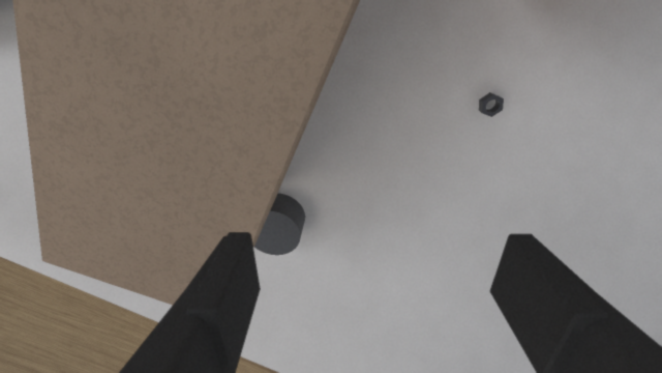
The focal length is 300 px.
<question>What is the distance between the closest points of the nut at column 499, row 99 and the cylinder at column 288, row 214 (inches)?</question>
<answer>6.0 inches</answer>
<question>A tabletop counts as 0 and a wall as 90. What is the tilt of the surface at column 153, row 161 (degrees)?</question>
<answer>0°</answer>
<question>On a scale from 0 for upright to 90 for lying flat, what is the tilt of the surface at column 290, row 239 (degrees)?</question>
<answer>90°</answer>
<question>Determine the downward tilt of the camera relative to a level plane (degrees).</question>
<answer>59°</answer>
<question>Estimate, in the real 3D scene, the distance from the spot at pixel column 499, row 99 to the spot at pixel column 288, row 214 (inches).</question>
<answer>6.5 inches</answer>
